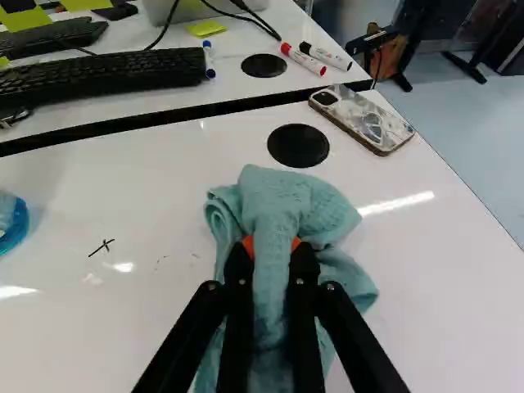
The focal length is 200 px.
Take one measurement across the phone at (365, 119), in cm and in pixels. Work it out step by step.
Real size ≈ 16.3 cm
Opposite edges: (322, 88), (402, 145)
Size in the image = √((402 − 322)² + (145 − 88)²) = 98 px
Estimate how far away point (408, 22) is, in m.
1.550
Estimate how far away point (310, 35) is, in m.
0.464
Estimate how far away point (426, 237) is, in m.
0.217
